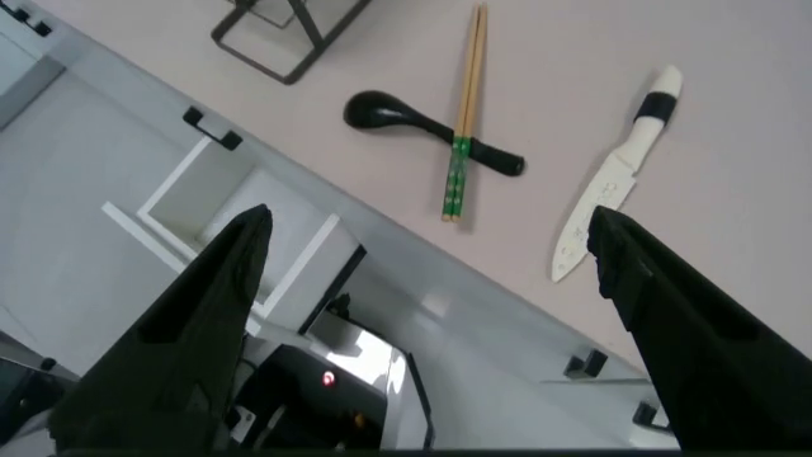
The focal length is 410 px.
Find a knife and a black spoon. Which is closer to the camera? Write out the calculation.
Knife: pixel (610, 185), depth ≈ 31.2 cm
Black spoon: pixel (376, 109), depth ≈ 34.8 cm
Compare the depths: 31.2 < 34.8
Closer: knife
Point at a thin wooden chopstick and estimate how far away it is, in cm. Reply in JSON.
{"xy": [458, 164], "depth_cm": 31.7}
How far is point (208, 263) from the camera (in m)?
0.096
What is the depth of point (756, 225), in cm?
29.6
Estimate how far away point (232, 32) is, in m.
0.436
